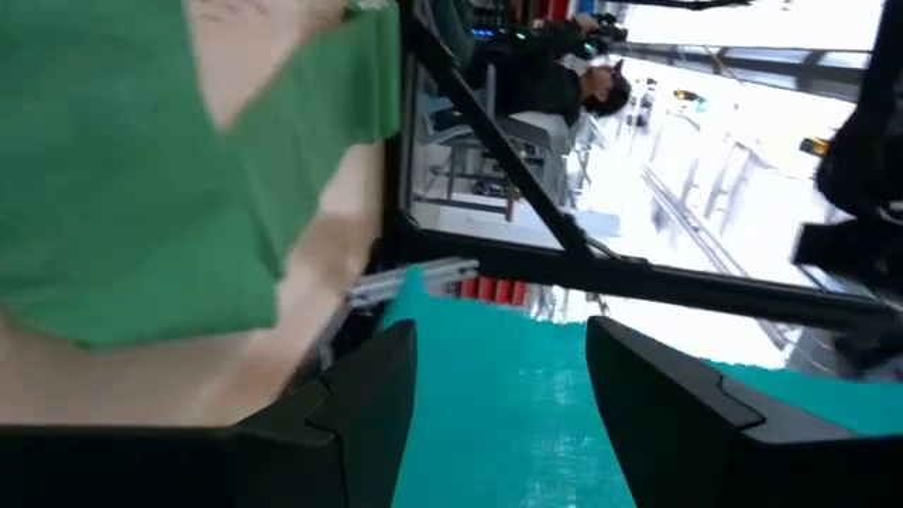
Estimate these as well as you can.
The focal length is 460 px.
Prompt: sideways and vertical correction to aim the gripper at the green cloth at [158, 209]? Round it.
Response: 12 cm to the left and 1 cm up.

